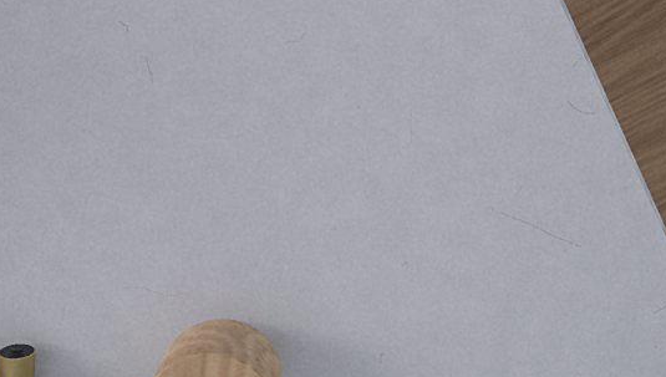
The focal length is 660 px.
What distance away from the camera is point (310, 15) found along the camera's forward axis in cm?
20.7

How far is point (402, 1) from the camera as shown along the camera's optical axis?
206 millimetres

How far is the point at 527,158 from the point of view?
0.22 meters

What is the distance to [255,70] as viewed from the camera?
0.692ft

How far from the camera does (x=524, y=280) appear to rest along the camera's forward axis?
0.23 metres

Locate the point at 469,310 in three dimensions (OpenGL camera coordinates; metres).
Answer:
(0.048, -0.043, -0.229)

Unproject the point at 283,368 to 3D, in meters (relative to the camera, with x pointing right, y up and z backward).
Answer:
(-0.017, -0.062, -0.233)

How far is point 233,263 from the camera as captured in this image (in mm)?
225

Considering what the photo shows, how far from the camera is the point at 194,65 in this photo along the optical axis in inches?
8.29

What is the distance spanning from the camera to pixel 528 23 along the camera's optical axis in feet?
0.68

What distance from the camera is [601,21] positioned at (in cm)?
93.3

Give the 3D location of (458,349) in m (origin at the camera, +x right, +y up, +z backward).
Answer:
(0.045, -0.057, -0.232)
